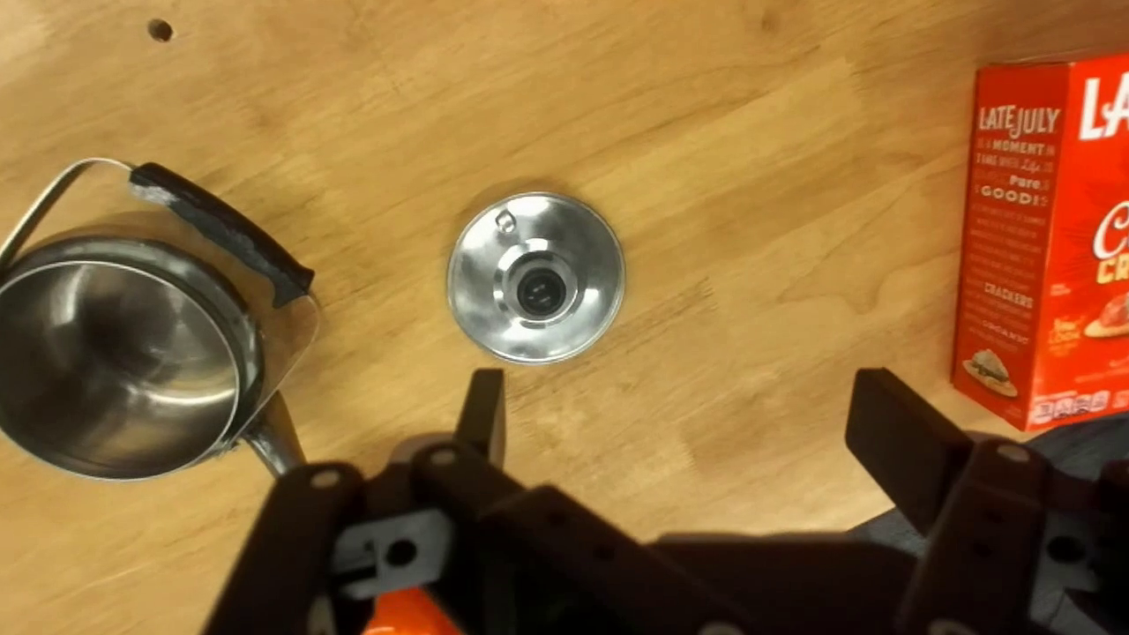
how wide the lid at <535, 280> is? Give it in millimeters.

97 mm or so.

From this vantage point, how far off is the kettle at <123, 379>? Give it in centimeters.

32.5 cm or so.

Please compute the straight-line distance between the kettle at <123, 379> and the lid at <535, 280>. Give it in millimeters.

roughly 213 mm

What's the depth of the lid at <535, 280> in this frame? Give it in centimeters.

Approximately 35.1 cm.

